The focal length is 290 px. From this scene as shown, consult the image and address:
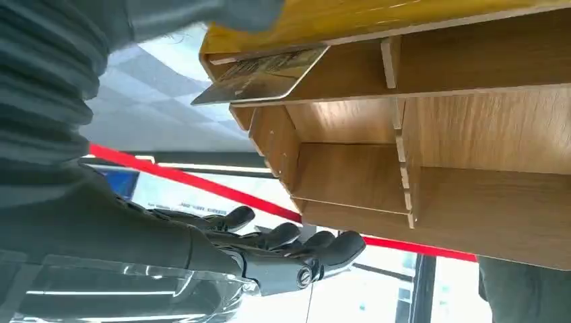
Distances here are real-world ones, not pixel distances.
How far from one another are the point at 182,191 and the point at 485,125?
4.430 m

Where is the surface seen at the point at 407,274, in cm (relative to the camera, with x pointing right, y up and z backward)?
(128.4, -118.2, -307.4)

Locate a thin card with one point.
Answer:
[260,77]

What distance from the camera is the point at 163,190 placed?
449.7 centimetres

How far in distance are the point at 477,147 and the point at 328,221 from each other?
0.430ft

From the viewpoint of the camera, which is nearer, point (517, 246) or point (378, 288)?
point (517, 246)

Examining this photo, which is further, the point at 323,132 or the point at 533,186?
the point at 323,132

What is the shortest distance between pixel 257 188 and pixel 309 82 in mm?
3389

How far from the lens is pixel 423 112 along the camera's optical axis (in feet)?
0.633

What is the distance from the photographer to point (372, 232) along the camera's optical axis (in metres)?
0.245

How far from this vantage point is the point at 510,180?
205mm

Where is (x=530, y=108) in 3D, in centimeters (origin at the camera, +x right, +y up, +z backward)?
(13.9, 3.1, -16.4)

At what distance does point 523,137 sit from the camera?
18.0cm

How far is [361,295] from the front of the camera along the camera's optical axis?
3.267 m

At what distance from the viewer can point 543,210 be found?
19.0 cm

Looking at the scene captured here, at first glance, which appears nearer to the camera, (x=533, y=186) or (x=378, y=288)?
(x=533, y=186)

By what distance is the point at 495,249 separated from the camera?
0.197 metres

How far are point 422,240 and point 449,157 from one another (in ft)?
0.220
